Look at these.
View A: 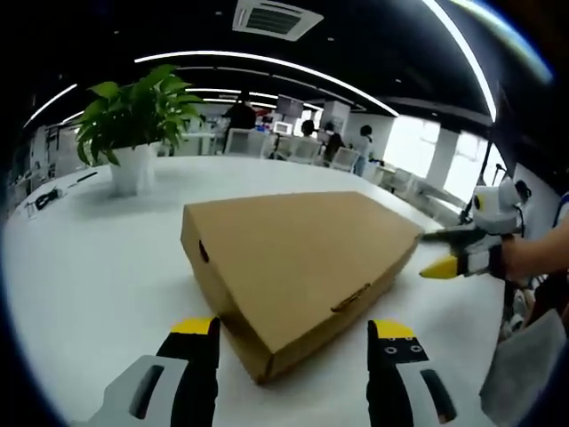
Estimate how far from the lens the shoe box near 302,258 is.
From the viewpoint of this photo, the shoe box near 302,258 is 12.5 centimetres away.
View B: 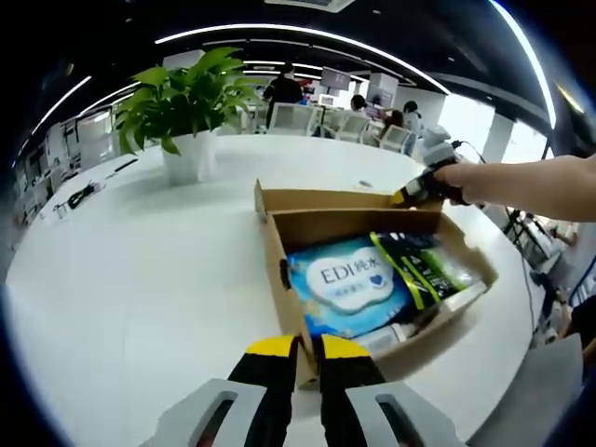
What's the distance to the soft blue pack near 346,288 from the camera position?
Along the camera's viewing axis, the soft blue pack near 346,288 is 20.7 centimetres out.
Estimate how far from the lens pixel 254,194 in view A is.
Looking through the camera, pixel 254,194 in view A is about 48.0 centimetres away.
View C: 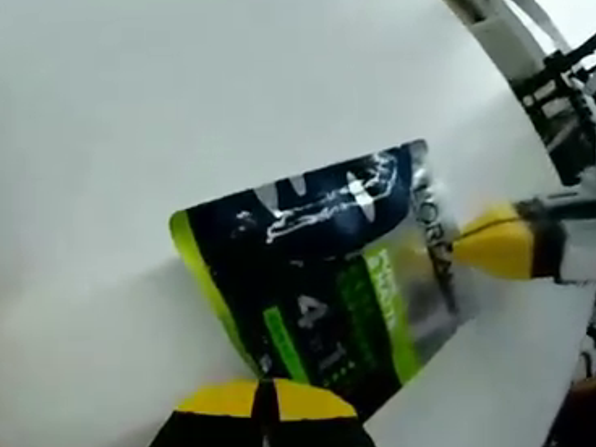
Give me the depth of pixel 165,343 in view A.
From the lens, pixel 165,343 in view A is about 6.4 centimetres away.
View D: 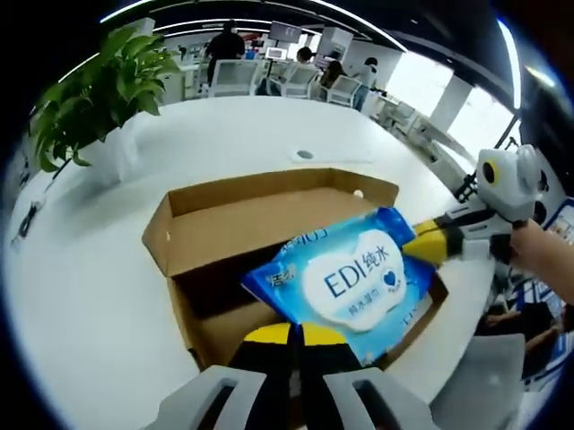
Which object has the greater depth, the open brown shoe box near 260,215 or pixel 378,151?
Between the open brown shoe box near 260,215 and pixel 378,151, the more distant from the lens is pixel 378,151.
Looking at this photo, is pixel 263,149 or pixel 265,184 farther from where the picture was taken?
Between pixel 265,184 and pixel 263,149, the one that lies farther from the camera is pixel 263,149.
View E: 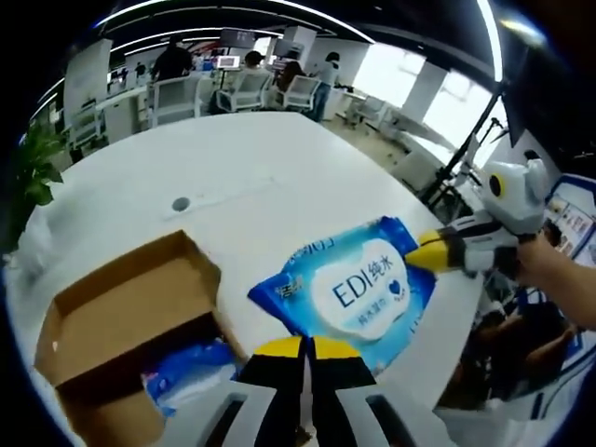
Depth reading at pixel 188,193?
Pixel 188,193 has a depth from the camera of 35.9 centimetres.
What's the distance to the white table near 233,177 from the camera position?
The depth of the white table near 233,177 is 42.4 centimetres.
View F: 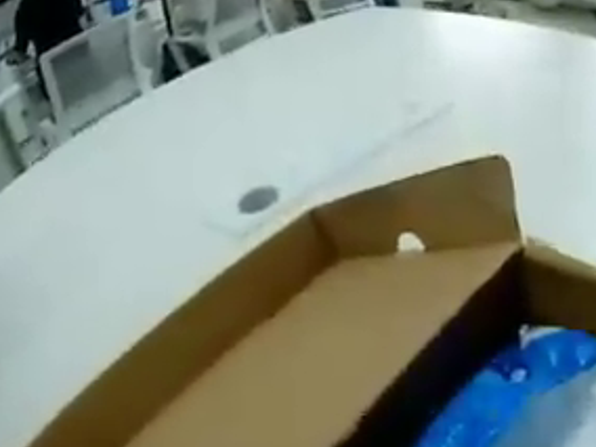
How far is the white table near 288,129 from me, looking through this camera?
From the lens, the white table near 288,129 is about 52.3 centimetres away.
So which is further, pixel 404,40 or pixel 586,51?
Given pixel 404,40 and pixel 586,51, the farther one from the lens is pixel 404,40.
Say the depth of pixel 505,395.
The camera is separated from pixel 505,395 by 12.3 centimetres.
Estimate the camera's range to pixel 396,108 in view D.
The distance from the camera to pixel 396,108 in view D is 322.2 centimetres.
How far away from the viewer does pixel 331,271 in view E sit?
The depth at pixel 331,271 in view E is 14.7 centimetres.
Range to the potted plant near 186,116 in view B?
The potted plant near 186,116 in view B lies at roughly 28.4 centimetres from the camera.
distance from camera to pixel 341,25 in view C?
Seen from the camera, pixel 341,25 in view C lies at a depth of 27.6 centimetres.
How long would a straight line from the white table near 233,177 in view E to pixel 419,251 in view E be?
From the white table near 233,177 in view E to pixel 419,251 in view E it is 41.5 centimetres.
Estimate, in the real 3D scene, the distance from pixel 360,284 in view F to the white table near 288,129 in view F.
Going straight from pixel 360,284 in view F to the white table near 288,129 in view F covers 32.8 centimetres.
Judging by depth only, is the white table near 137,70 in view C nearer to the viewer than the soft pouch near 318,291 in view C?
no
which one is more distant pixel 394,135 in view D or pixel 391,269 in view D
In terms of distance to the camera, between pixel 394,135 in view D and pixel 391,269 in view D the larger belongs to pixel 394,135 in view D.
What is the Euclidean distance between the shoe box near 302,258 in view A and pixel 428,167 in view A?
Going straight from the shoe box near 302,258 in view A to pixel 428,167 in view A covers 503.4 centimetres.
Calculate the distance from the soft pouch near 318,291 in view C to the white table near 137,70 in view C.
Taking depth into account, the soft pouch near 318,291 in view C and the white table near 137,70 in view C are 15.2 centimetres apart.
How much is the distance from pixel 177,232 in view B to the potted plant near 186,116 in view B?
The estimated distance from the potted plant near 186,116 in view B to pixel 177,232 in view B is 24.2 centimetres.
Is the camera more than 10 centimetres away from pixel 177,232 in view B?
yes
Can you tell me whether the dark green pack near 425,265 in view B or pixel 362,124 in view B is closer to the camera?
Comparing the dark green pack near 425,265 in view B and pixel 362,124 in view B, the smaller distance from the camera belongs to the dark green pack near 425,265 in view B.
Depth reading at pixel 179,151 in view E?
The camera is separated from pixel 179,151 in view E by 44.7 centimetres.
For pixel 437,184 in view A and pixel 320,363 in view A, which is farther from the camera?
Of the two, pixel 437,184 in view A and pixel 320,363 in view A, the farther is pixel 437,184 in view A.
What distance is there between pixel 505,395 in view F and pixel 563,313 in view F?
The vector from pixel 505,395 in view F to pixel 563,313 in view F has a length of 5.7 centimetres.
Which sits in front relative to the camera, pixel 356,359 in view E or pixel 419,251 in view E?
Of pixel 356,359 in view E and pixel 419,251 in view E, nearest the camera position is pixel 356,359 in view E.
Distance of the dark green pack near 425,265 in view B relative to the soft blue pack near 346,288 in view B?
The segment joining the soft blue pack near 346,288 in view B and the dark green pack near 425,265 in view B has a length of 10.5 centimetres.
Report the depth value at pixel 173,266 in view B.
The photo places pixel 173,266 in view B at a depth of 22.9 centimetres.
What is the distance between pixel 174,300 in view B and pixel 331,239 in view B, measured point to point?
The Euclidean distance from pixel 174,300 in view B to pixel 331,239 in view B measures 21.2 centimetres.
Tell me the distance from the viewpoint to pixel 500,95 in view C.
The distance from the camera to pixel 500,95 in view C comes out to 42.9 centimetres.
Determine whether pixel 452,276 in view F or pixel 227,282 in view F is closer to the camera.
Of pixel 452,276 in view F and pixel 227,282 in view F, the camera is closer to pixel 452,276 in view F.
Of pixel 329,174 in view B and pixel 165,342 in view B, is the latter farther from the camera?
no
